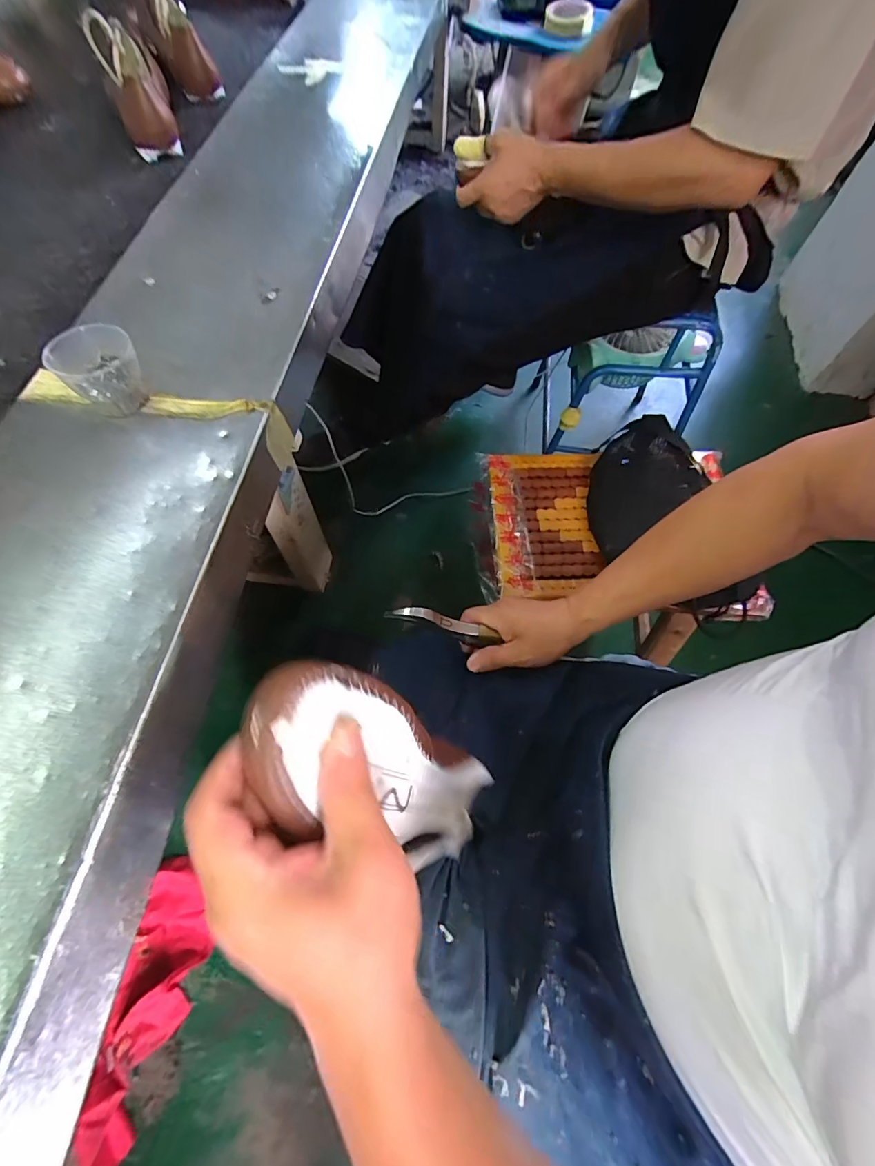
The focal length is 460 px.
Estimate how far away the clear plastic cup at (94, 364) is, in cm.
39.4
